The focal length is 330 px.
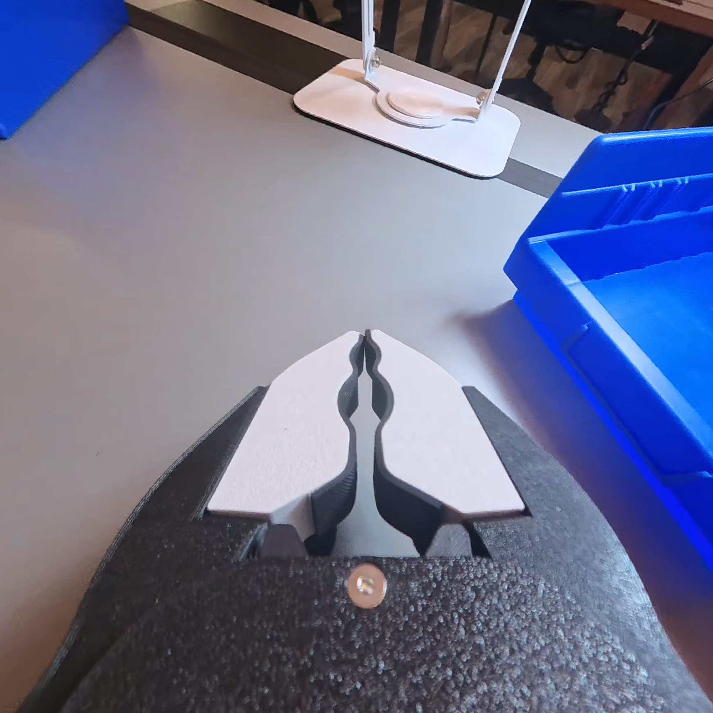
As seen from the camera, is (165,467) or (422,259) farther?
(422,259)

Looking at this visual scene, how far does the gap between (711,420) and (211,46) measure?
0.587 meters

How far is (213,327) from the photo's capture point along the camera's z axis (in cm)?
19.4

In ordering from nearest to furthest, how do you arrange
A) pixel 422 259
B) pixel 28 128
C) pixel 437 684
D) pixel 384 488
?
pixel 437 684 → pixel 384 488 → pixel 422 259 → pixel 28 128

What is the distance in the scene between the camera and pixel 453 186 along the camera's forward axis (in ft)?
0.975

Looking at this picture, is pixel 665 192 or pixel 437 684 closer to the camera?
pixel 437 684

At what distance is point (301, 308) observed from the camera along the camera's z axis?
0.209m

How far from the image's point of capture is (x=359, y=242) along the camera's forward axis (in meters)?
0.246

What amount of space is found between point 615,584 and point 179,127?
393 mm

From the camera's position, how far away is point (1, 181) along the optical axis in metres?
0.236

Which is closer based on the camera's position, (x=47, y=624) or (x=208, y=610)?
(x=208, y=610)

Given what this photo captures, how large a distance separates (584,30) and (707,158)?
147.0 centimetres

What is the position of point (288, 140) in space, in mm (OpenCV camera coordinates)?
(-62, -199, 304)

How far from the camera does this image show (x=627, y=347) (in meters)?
0.152

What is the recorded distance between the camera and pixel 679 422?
135 millimetres

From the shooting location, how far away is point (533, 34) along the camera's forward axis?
122.2 centimetres

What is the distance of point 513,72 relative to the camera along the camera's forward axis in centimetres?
249.7

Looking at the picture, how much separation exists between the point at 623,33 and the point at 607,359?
5.110ft

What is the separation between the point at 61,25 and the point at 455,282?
40.8cm

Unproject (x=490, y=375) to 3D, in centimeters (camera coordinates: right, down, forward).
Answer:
(8.2, 1.1, 19.8)

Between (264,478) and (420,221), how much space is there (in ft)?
0.818

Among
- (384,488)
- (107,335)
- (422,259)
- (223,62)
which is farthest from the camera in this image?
(223,62)

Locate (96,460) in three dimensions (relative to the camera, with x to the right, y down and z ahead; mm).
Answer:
(-117, 47, 153)
